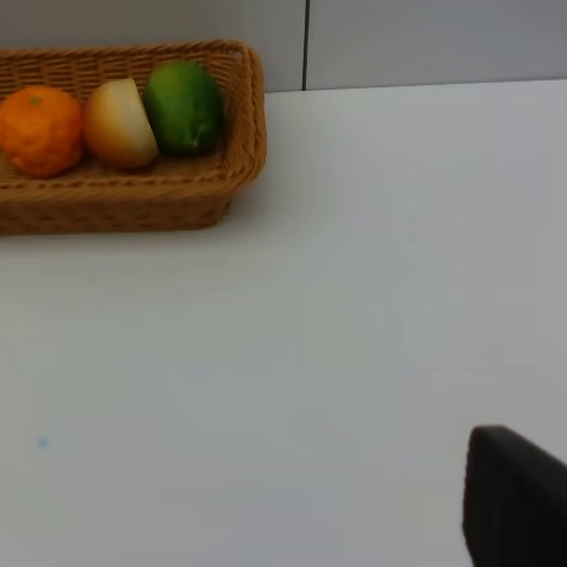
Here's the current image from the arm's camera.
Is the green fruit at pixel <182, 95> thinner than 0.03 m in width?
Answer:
no
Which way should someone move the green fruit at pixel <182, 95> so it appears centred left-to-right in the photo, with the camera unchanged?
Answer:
right
